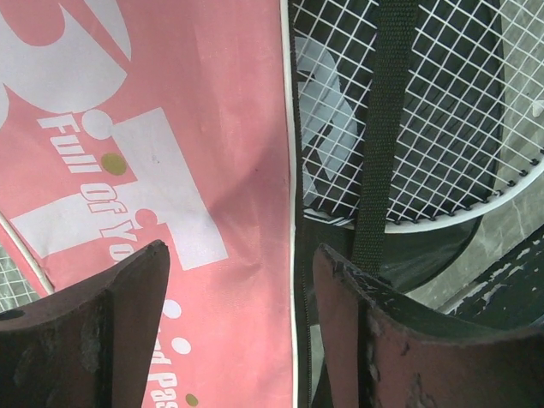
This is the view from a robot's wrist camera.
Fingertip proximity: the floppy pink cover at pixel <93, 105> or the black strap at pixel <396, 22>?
the floppy pink cover

